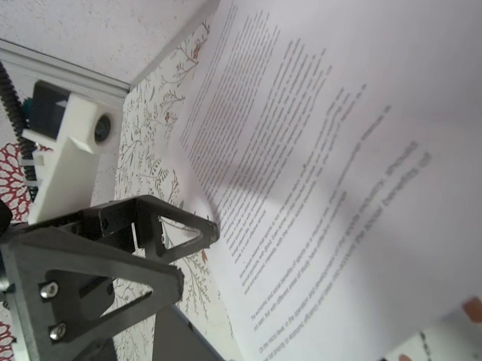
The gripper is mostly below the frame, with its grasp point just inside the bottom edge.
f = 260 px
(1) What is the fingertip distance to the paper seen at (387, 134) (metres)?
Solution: Approximately 0.111 m.
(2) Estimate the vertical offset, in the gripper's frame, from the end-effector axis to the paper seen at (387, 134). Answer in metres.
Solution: Up: 0.062 m.
